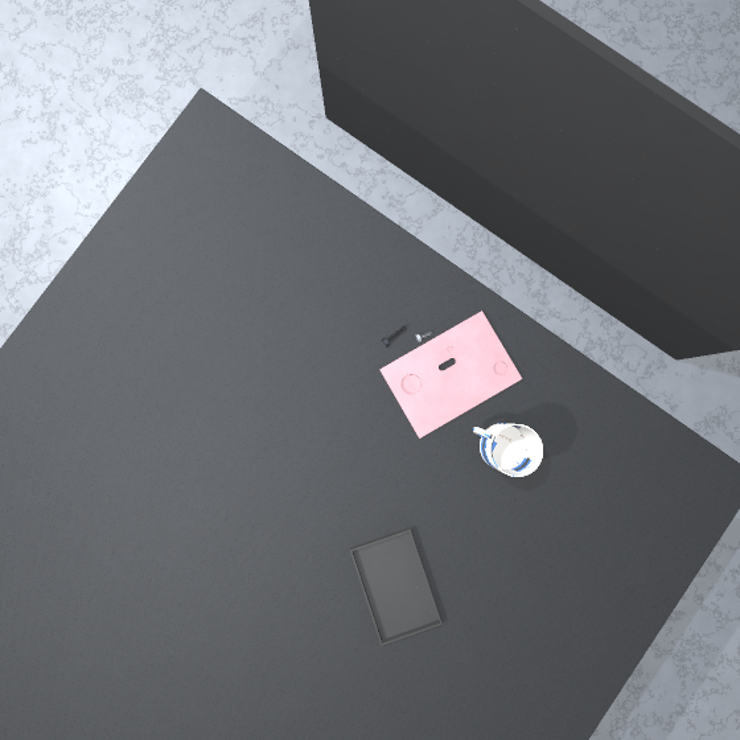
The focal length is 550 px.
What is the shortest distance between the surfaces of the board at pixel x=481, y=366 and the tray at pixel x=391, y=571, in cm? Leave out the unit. 15.9
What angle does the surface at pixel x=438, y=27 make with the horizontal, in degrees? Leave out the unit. 90
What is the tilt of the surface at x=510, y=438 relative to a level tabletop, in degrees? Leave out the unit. 0
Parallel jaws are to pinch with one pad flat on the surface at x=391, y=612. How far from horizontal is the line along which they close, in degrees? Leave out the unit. 90
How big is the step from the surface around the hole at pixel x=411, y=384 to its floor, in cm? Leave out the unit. 0.7
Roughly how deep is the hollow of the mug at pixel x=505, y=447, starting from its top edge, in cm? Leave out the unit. 8.8
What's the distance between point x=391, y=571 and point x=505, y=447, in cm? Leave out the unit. 29.9
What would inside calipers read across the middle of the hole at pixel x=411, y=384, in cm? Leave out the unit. 3.7
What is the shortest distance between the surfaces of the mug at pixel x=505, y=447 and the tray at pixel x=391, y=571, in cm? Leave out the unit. 18.0
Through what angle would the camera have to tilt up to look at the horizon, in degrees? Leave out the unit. 86
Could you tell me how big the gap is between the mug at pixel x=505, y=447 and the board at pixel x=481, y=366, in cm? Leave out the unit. 3.7
